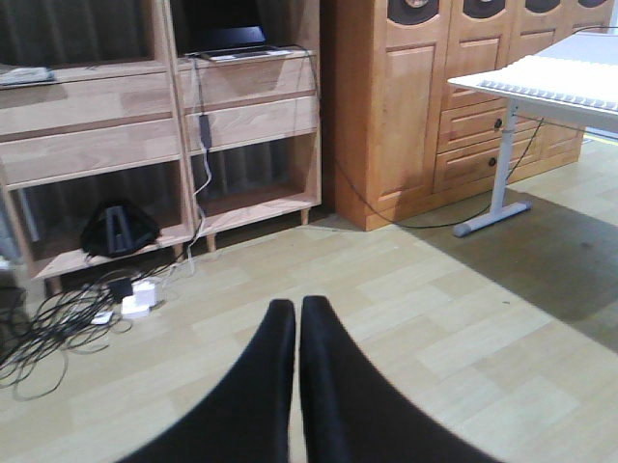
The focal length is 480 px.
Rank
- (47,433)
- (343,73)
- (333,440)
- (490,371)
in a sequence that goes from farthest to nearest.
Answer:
(343,73), (490,371), (47,433), (333,440)

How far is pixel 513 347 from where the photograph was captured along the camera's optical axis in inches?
56.61

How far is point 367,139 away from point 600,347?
106.1 centimetres

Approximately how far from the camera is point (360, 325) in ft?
5.086

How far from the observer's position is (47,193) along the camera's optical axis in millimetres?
1913

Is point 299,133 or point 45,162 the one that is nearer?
point 45,162

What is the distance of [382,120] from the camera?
1.929m

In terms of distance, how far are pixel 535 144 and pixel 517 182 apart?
0.725 ft

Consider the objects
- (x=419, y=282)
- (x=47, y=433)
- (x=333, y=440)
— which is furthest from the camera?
(x=419, y=282)

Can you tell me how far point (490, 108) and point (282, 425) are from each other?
95.34 inches

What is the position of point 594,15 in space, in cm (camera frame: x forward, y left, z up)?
(242.0, -149.0, 98.7)

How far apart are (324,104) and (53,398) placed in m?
1.501

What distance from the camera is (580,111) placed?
4.733 feet

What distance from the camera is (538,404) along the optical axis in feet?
4.092

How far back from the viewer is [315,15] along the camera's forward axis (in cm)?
181.6

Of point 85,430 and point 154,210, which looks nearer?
point 85,430

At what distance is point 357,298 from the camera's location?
1.684 m

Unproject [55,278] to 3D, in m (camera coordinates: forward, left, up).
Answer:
(1.744, 0.877, -0.242)

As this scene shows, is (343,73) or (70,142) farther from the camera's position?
(343,73)

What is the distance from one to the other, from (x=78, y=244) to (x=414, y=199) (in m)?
1.442

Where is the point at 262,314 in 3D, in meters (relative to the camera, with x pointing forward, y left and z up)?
(1.614, 0.121, -0.350)

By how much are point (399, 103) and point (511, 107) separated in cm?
45.5

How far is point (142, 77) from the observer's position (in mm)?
1575
